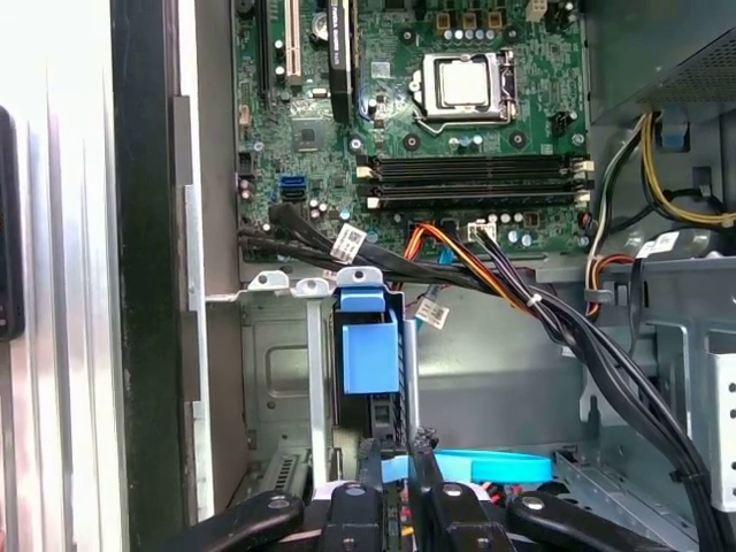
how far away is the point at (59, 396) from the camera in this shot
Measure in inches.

approx. 12.7 inches

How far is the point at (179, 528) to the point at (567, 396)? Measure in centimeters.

approx. 27.9 centimeters

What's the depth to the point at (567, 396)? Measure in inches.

approx. 13.1 inches

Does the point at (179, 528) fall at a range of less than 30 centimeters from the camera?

yes

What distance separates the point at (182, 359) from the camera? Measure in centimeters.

approx. 15.6 centimeters

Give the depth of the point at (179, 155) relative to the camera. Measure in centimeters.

approx. 15.8 centimeters

